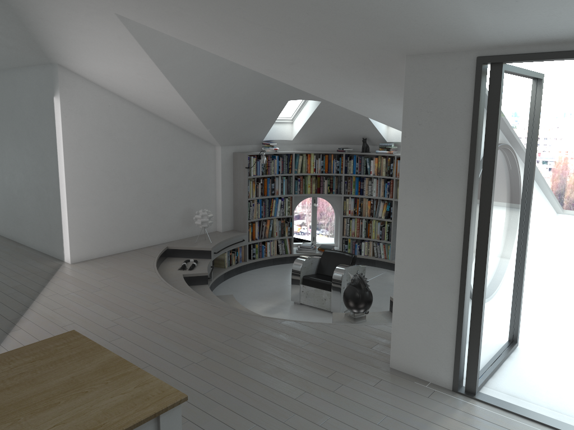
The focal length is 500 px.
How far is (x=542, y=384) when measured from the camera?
3799mm

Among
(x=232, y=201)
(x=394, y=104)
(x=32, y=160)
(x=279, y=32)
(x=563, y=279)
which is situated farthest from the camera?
(x=232, y=201)

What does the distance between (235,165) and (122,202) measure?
212 cm

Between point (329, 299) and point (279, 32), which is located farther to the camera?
point (329, 299)

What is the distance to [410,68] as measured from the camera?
11.8ft

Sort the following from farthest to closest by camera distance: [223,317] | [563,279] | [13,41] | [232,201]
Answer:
[232,201] → [563,279] → [13,41] → [223,317]

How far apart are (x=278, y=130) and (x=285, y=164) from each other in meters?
0.63

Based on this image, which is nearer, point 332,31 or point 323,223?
point 332,31

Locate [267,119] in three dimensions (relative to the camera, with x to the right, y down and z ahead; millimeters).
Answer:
(-313, -1307, 8053)

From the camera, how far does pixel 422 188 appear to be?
366 centimetres

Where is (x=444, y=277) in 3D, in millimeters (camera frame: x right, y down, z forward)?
(1154, 570, 3633)

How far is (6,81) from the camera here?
7286mm

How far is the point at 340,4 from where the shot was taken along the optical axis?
10.5 feet

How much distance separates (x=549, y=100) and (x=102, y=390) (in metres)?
20.1

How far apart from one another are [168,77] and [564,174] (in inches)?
688

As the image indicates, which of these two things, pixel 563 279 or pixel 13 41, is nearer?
pixel 13 41

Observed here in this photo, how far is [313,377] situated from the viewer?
3865 mm

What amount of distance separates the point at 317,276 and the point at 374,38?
4.26m

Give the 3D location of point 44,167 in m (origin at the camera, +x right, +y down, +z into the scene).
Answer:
(-3.33, -0.45, 6.83)

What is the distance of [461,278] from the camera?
11.6ft

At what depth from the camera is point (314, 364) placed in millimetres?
4067

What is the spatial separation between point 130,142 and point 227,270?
8.48ft

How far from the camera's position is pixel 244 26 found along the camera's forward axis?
12.7ft
